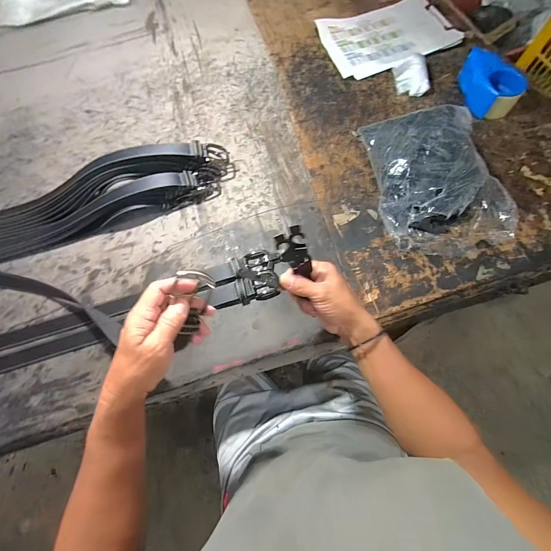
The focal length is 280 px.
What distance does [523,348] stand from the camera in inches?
41.94

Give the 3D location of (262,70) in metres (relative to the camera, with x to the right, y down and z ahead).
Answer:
(-0.033, -0.527, 0.719)

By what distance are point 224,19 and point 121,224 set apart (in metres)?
0.66

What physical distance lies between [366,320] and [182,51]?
85.8 cm

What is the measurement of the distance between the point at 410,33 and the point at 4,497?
2.02m

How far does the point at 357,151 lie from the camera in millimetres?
616

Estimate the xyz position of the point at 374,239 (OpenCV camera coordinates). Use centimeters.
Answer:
(19.2, -7.0, 54.3)

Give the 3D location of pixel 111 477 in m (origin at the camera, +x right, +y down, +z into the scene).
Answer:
(-0.164, 0.202, 0.279)

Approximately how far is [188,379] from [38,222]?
1.462 feet

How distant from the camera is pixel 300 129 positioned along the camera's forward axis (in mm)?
648

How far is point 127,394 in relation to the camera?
0.28 meters

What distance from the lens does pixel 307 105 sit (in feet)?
2.20

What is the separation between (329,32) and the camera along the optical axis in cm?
71.9

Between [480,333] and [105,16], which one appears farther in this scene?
[480,333]

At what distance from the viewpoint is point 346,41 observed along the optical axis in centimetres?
71.4

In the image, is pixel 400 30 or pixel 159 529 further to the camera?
pixel 159 529

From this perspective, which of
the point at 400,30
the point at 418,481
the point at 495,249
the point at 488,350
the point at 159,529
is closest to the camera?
the point at 418,481

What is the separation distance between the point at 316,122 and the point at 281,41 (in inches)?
11.68

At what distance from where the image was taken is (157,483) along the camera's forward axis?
101.0cm

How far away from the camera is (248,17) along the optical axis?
2.545 feet

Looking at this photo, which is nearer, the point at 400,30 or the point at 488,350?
the point at 400,30

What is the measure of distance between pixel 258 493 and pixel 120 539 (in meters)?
0.14

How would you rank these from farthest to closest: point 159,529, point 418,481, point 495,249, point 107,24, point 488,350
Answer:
point 488,350, point 159,529, point 107,24, point 495,249, point 418,481
